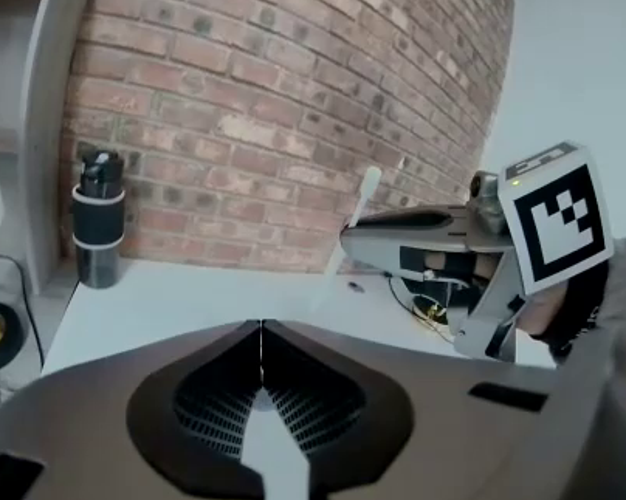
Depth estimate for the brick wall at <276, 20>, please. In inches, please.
12.4 inches

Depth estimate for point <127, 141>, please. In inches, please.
12.1 inches

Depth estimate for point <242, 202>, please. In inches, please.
19.3 inches

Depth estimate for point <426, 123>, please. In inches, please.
25.0 inches

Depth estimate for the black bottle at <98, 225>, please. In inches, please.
10.4 inches

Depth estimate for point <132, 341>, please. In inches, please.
11.6 inches

